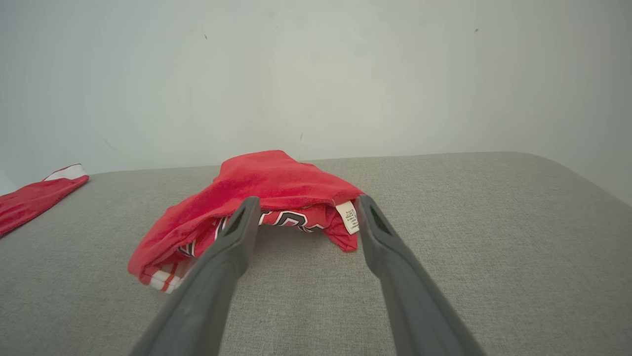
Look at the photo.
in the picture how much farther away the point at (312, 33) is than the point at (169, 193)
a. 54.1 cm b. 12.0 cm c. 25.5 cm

b

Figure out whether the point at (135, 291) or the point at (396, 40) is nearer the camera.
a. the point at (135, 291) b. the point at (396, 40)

a

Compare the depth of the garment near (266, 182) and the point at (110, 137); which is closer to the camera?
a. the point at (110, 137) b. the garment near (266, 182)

b

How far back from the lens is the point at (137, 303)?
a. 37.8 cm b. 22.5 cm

b

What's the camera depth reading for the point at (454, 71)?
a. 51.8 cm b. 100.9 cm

a

